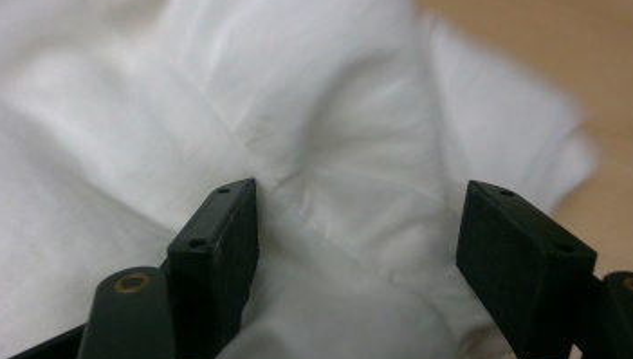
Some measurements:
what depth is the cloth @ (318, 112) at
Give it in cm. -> 14.6
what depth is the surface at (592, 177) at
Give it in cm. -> 14.6
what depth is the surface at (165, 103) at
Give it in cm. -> 16.0
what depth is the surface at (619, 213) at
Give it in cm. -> 14.0
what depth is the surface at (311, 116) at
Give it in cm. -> 14.5
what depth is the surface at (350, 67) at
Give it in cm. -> 15.4
